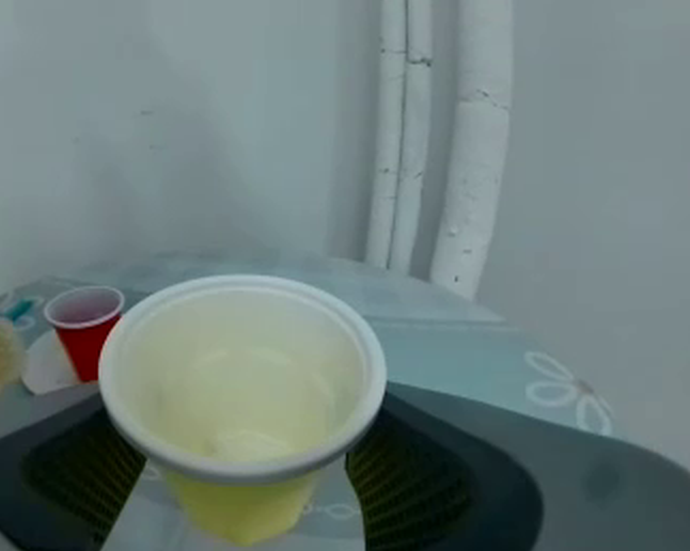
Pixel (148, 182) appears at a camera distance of 0.62 m.
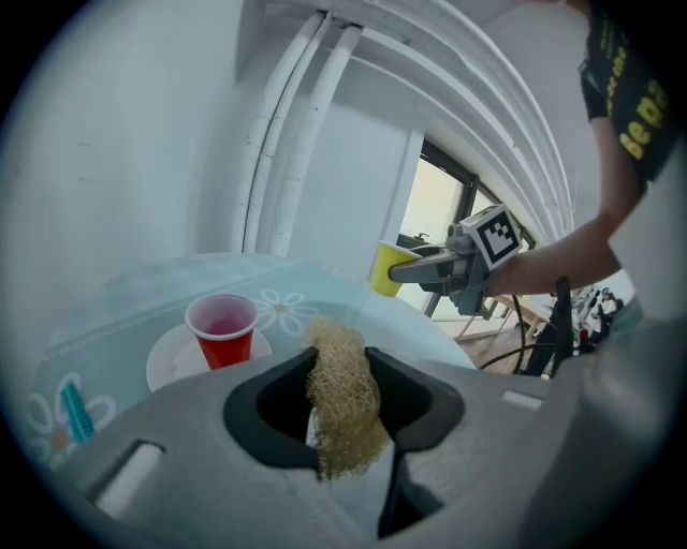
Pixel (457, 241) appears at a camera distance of 0.20 m.
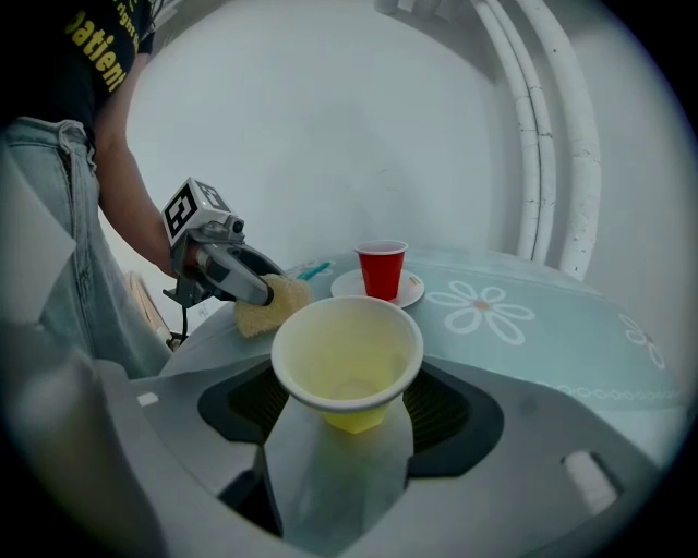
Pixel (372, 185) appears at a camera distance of 0.63 m.
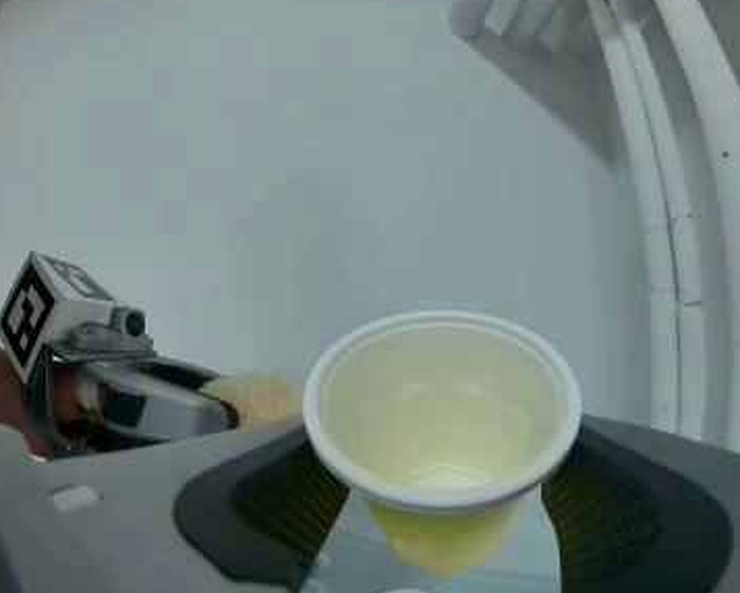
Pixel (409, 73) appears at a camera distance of 0.78 m.
